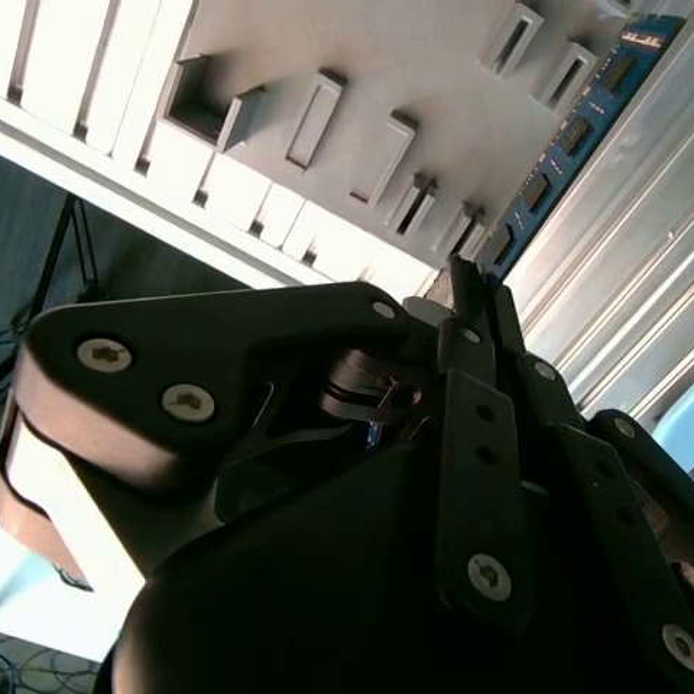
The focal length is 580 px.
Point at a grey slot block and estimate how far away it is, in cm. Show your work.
Position in the image: (326, 90)
Edges: (294, 163), (332, 76)
Span in the image = √((332 − 294)² + (163 − 76)²) = 95 px
Physical span ≈ 5.6 cm
Distance = focal length × physical span / span in the image = 580 × 5.6 / 95 = 34.2 cm
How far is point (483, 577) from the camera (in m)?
0.068
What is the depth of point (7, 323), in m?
1.402
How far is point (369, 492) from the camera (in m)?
0.078
